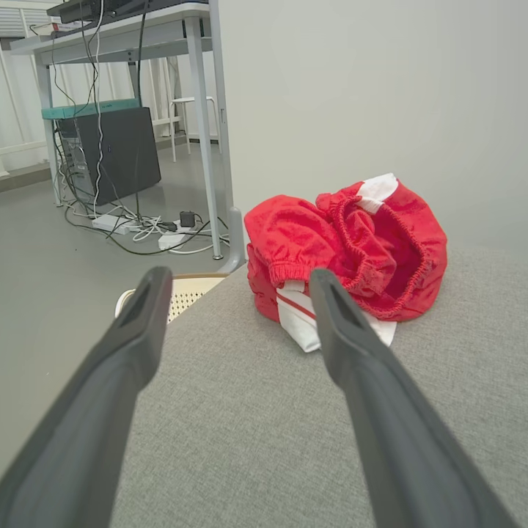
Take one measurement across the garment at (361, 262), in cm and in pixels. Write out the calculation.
True size ≈ 18.1 cm
Endpoints: (250, 285), (446, 246)
Size in the image = √((446 - 250)² + (285 - 246)²) = 200 px
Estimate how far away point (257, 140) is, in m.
0.914
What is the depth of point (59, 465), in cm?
5.6
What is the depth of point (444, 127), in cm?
67.8
